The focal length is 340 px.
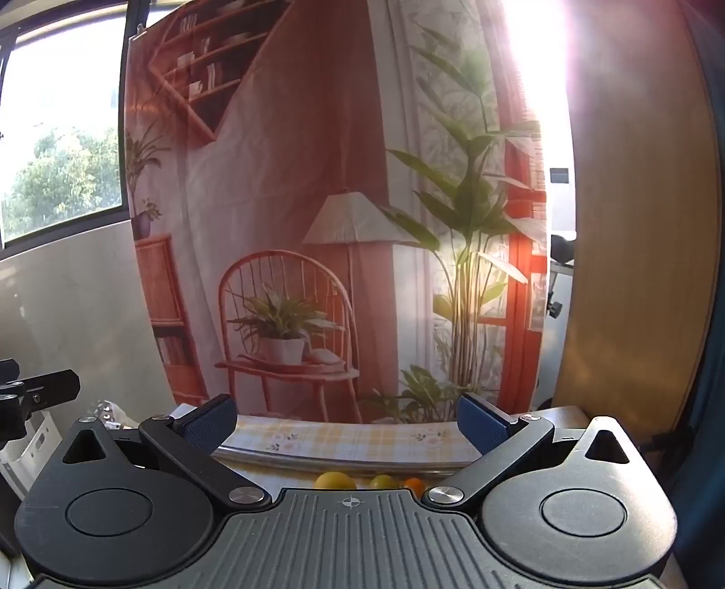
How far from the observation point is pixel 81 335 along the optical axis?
1.134m

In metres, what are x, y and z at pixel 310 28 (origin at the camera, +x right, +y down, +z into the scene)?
(-0.097, -0.748, 0.640)

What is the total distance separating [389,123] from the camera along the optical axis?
70.2 centimetres

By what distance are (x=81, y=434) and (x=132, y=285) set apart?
1451 millimetres

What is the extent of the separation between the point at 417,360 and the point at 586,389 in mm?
452

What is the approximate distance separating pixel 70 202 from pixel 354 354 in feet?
4.991

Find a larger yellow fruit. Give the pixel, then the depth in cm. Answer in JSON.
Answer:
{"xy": [334, 479], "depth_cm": 46.2}

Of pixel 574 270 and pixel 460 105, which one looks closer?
pixel 574 270

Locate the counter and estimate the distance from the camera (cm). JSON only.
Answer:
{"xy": [349, 437], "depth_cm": 63.1}

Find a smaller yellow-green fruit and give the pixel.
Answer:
[383, 481]

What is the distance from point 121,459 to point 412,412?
964 mm

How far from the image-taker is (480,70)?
59.9 centimetres

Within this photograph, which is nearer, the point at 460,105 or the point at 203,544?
the point at 203,544

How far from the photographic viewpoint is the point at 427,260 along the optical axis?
0.800 m

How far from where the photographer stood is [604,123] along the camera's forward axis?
16.21 inches

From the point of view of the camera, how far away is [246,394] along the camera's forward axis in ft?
3.566

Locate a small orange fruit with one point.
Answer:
(415,485)

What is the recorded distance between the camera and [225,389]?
1101 millimetres

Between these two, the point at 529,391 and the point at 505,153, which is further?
the point at 529,391

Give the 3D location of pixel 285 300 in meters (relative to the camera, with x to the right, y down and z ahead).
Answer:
(-0.173, -0.049, 0.928)

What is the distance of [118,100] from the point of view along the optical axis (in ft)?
3.639
